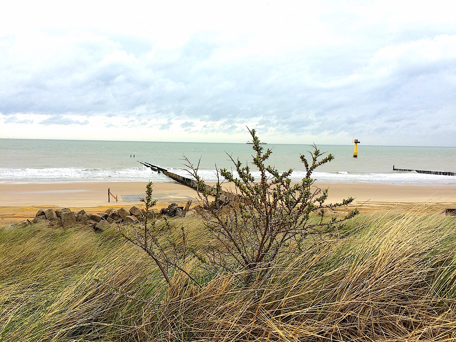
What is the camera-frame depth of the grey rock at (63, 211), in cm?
856.2
